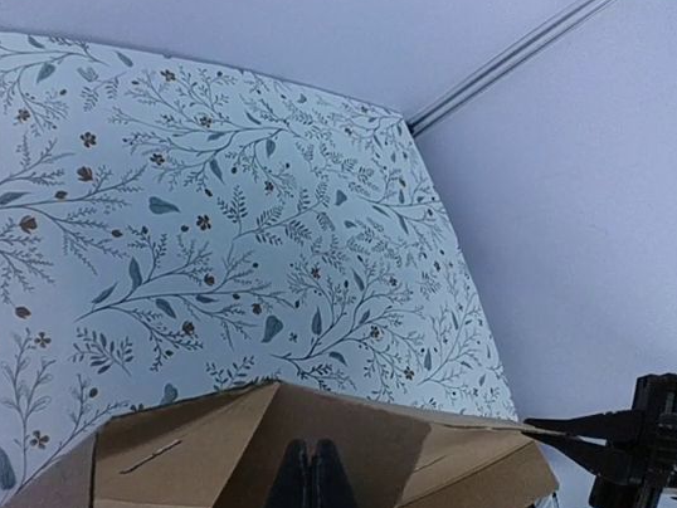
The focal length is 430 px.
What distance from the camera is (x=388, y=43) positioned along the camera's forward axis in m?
0.59

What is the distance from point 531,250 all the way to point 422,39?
0.41 meters

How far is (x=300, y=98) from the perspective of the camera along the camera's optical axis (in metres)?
0.60

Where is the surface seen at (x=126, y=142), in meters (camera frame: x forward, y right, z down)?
(0.379, -0.209, -0.110)

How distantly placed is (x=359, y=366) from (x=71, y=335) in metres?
0.31

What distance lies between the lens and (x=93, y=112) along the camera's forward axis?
363mm

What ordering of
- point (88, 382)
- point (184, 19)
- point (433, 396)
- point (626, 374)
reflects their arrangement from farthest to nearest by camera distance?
point (626, 374) > point (433, 396) > point (184, 19) > point (88, 382)

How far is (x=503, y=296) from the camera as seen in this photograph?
76.5 centimetres

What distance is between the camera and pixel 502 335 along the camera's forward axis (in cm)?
76.8

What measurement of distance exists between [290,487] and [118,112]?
423mm

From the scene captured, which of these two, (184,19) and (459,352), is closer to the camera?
(184,19)

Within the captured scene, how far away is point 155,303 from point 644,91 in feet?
2.54

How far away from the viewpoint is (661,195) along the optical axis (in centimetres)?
56.2

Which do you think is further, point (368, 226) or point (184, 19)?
point (368, 226)

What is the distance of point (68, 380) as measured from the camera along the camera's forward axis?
0.27 metres

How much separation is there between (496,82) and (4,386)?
86.5 cm

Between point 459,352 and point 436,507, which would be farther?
point 459,352

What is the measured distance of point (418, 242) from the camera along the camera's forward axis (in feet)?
2.19

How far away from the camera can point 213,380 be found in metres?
0.35

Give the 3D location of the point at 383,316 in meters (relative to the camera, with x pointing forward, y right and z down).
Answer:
(0.541, 0.057, 0.079)

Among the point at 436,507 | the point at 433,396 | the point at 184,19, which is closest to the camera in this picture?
the point at 436,507

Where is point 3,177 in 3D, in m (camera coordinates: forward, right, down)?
(0.279, -0.281, -0.062)

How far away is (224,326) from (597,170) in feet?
2.10
